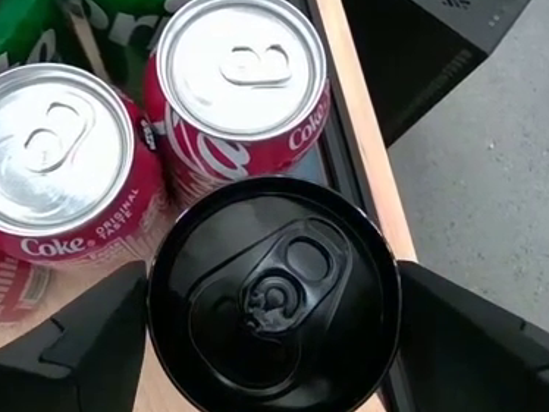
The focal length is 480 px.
The gripper is, relative to the red can at pixel (53,159) in this image, on the right.
Considering only the image's vertical axis, the way the red can at pixel (53,159) lies from the black-topped can at pixel (275,283) is up.
The horizontal direction the red can at pixel (53,159) must move in the image to reach the black-topped can at pixel (275,283) is right.
